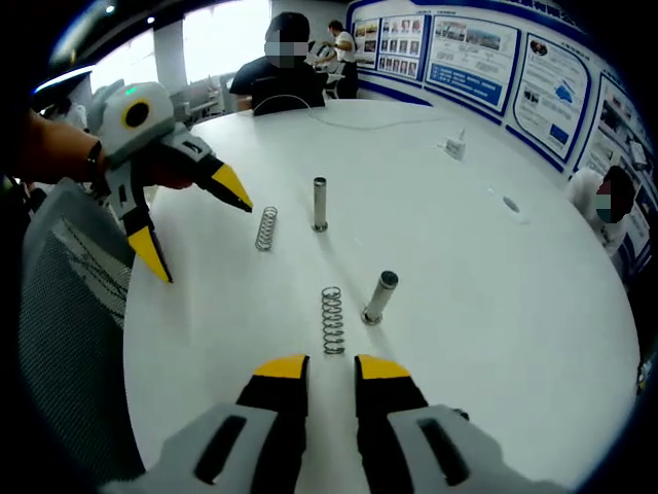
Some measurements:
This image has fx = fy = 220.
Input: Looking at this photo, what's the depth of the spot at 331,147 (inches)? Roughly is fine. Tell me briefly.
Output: The camera sees the spot at 331,147 at a depth of 14 inches.
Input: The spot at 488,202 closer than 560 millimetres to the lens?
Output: Yes
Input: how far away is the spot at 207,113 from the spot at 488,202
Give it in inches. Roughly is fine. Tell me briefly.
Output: Between the spot at 488,202 and the spot at 207,113, the distance is 172 inches.
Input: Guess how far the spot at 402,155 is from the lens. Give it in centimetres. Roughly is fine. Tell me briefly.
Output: The spot at 402,155 sits 36 centimetres from the camera.
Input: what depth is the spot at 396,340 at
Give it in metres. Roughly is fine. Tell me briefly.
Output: The spot at 396,340 sits 0.16 metres from the camera.
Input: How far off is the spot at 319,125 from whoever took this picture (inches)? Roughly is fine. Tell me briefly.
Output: Seen from the camera, the spot at 319,125 lies at a depth of 18 inches.
